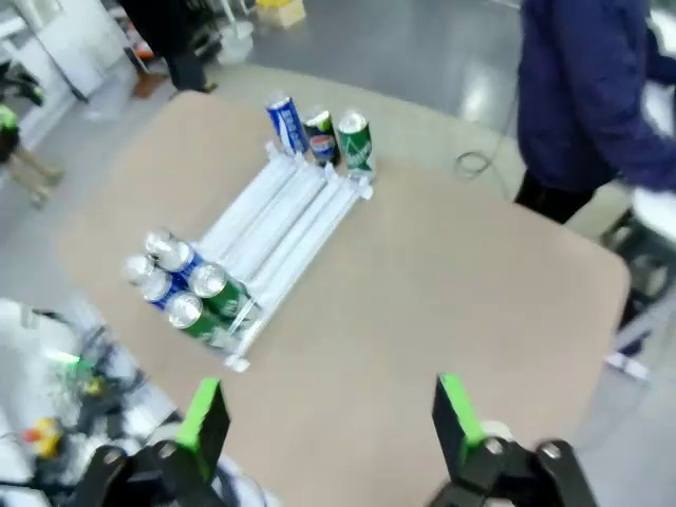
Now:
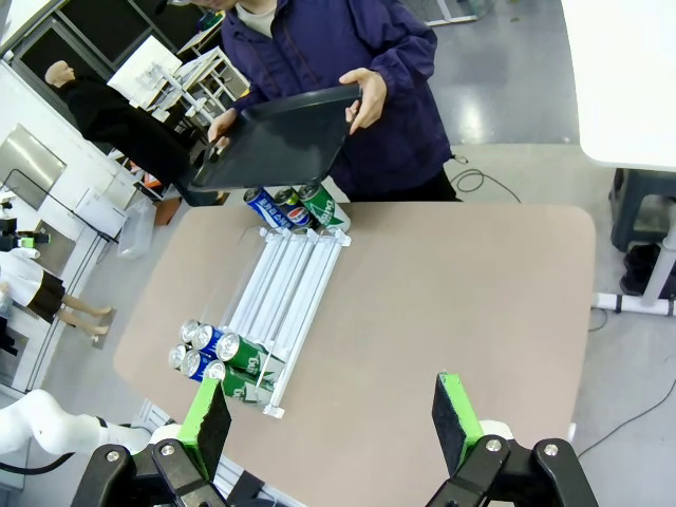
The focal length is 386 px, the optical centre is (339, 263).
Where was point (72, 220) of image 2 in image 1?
[49, 68]
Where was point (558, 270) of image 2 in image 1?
[582, 313]
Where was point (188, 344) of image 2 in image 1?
[152, 257]
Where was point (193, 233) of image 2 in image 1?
[183, 121]
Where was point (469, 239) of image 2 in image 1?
[505, 244]
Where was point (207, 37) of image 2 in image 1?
out of view
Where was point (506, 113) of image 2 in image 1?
hidden
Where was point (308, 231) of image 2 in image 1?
[327, 166]
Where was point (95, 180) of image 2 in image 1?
[86, 33]
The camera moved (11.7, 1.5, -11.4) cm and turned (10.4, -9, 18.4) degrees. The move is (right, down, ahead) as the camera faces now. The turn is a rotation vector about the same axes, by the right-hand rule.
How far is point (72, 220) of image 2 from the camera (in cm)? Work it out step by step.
Match in image 1: (49, 68)
Lens distortion: too large to triangulate
Depth ≈ 354.7 cm
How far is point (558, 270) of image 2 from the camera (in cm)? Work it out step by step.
Match in image 1: (582, 313)
Lens distortion: too large to triangulate
Depth ≈ 54.3 cm
